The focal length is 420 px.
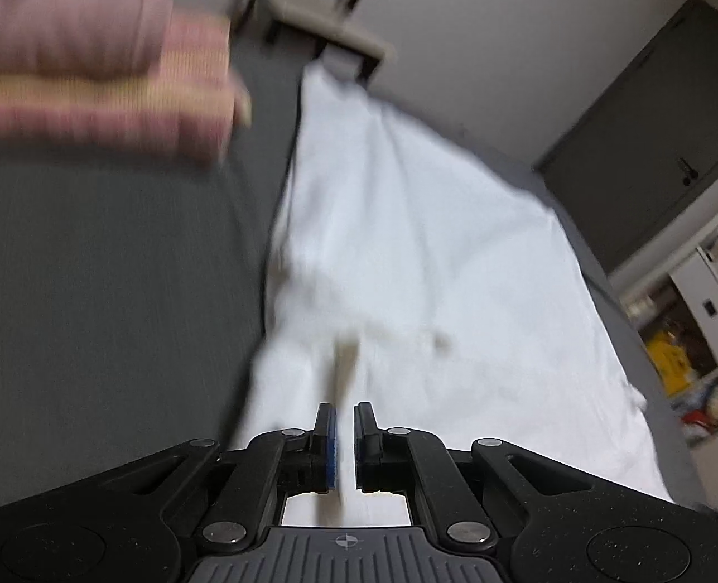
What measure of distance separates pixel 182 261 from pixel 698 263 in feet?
6.948

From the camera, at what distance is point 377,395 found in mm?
179

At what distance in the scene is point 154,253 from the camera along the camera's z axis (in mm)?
166

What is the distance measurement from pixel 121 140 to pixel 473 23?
6.307 ft

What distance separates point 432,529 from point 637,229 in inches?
103.91

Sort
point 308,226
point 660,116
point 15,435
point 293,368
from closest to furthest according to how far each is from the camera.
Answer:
point 15,435 → point 293,368 → point 308,226 → point 660,116

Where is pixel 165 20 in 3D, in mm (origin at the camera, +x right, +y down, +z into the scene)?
(-106, -152, 178)

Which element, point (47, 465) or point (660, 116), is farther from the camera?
point (660, 116)

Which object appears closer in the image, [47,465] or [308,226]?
[47,465]

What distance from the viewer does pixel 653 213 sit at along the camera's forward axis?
1.989m

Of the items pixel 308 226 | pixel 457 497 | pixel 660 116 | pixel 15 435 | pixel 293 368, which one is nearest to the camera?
pixel 457 497

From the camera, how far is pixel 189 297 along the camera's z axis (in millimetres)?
164

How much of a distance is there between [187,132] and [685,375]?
2196mm

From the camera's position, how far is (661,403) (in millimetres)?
434

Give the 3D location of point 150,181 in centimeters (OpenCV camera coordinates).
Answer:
(-10.5, -5.7, 18.7)

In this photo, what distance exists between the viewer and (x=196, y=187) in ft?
0.661

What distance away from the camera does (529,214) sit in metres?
0.474

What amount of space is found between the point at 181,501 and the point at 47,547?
2.9 centimetres

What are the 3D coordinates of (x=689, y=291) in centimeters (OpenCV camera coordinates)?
(156.7, -1.9, 151.6)

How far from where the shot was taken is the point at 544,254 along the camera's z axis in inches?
16.73

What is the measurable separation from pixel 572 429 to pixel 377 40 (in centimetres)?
119.6

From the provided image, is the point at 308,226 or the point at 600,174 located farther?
the point at 600,174

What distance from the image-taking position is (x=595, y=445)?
264 millimetres
